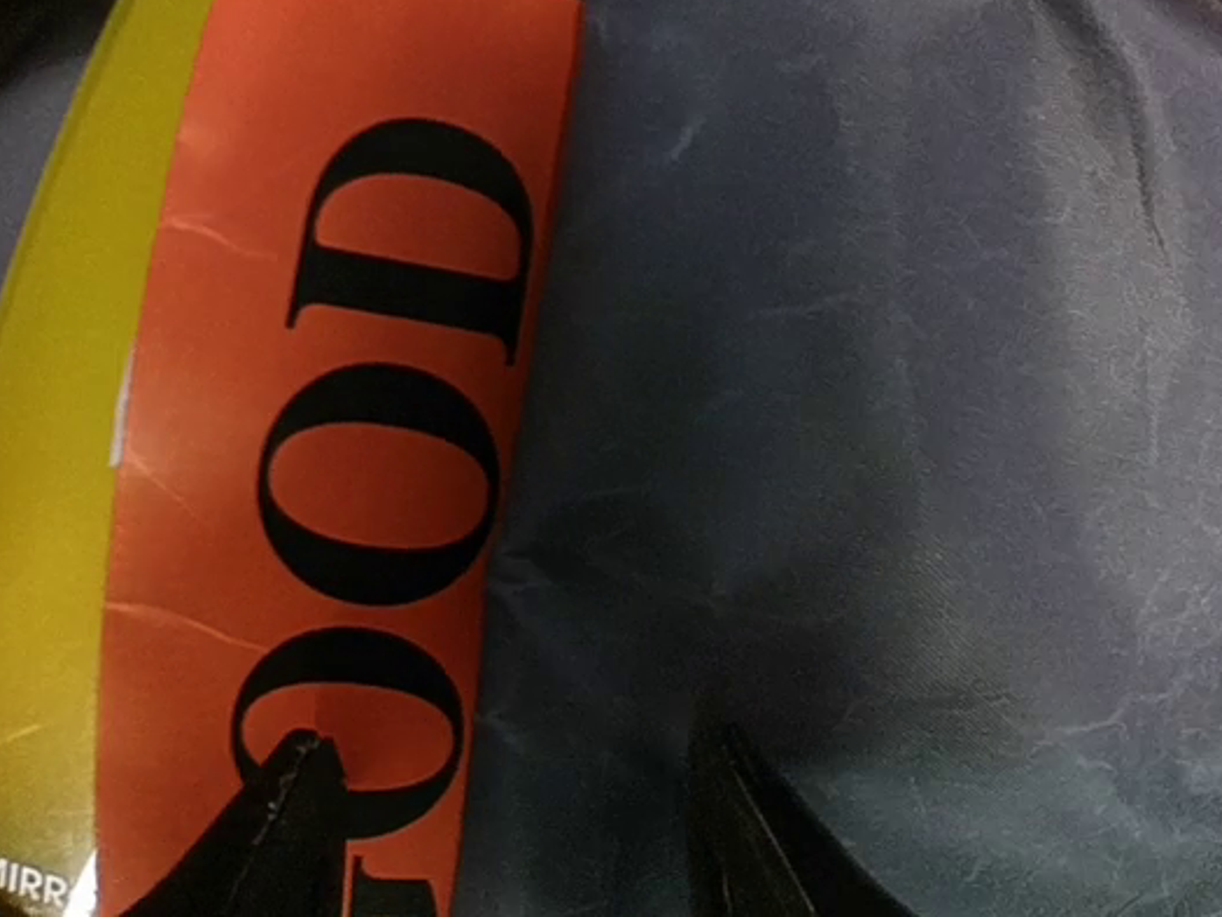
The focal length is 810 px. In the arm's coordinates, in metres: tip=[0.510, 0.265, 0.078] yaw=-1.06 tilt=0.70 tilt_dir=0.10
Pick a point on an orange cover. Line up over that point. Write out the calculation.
Orange cover: pixel (341, 498)
Going straight down, the gripper lands at: (536, 758)
Error right in the image ~ -0.024 m
Error up in the image ~ 0.034 m
Image right, in the arm's axes = (cos(yaw), sin(yaw)) = (cos(-1.06), sin(-1.06)) = (0.489, -0.872)
Image up, in the arm's axes = (-sin(yaw), cos(yaw)) = (0.872, 0.489)
Move = error right * image right + error up * image up = -0.024 * (0.489, -0.872) + 0.034 * (0.872, 0.489) = (0.018, 0.038) m
New position = tip + move = (0.510, 0.265) + (0.018, 0.038) = (0.528, 0.303) m
Distance to move = sqrt(0.018**2 + 0.038**2) = 0.042 m
Lined up already (within 0.02 m)? 0.042 >= 0.02, so no
